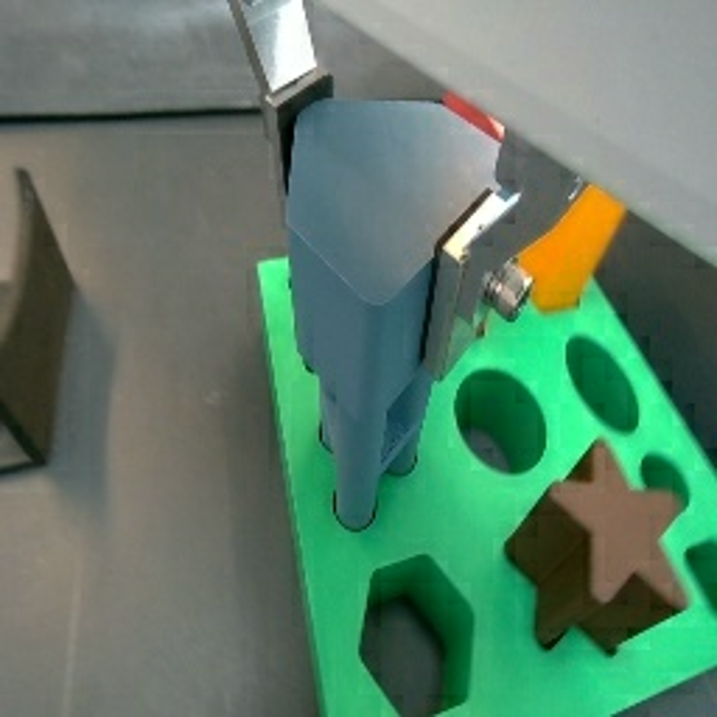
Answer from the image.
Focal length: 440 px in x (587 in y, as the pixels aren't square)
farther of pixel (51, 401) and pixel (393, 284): Pixel (51, 401)
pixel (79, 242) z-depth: 13.6 in
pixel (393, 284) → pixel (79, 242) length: 13.1 in
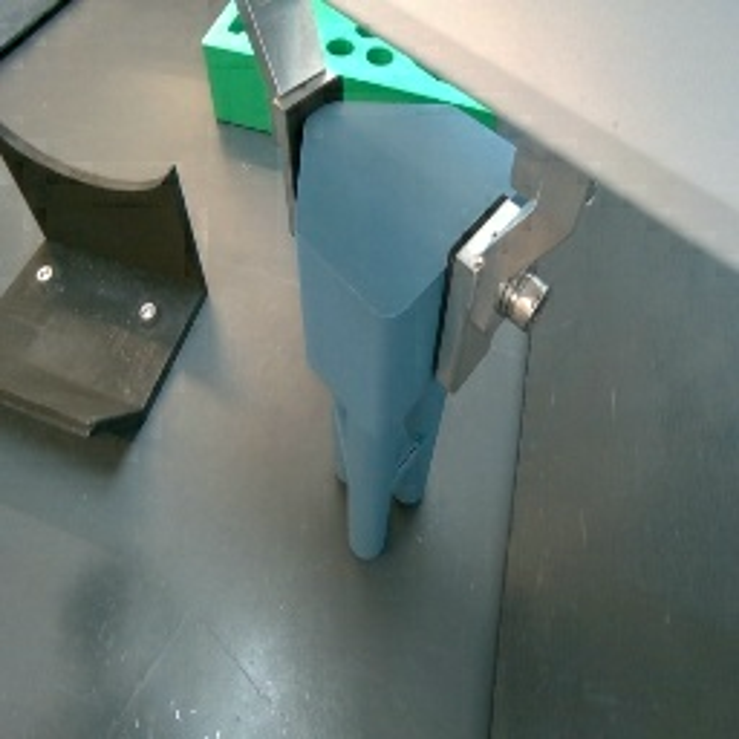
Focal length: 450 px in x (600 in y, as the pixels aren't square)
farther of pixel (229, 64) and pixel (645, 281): Pixel (229, 64)
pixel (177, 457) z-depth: 9.7 in
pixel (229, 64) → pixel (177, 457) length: 9.4 in
